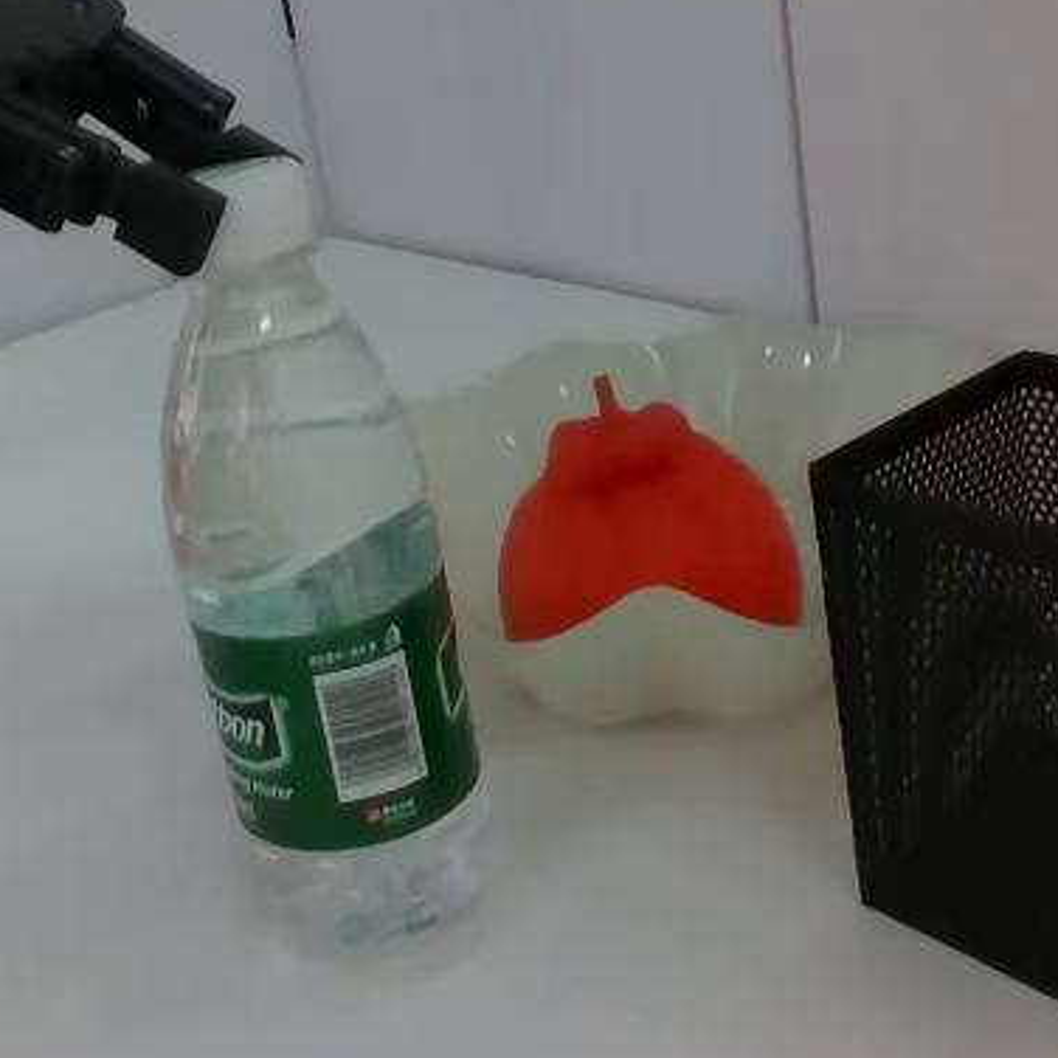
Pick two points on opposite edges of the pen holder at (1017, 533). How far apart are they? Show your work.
Physical size ≈ 13.0 cm
Edges: (1012, 361), (1012, 974)
Size in the image = 974 - 361 = 613 px
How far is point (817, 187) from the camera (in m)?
0.70
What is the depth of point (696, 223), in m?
0.77
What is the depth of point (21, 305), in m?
0.98
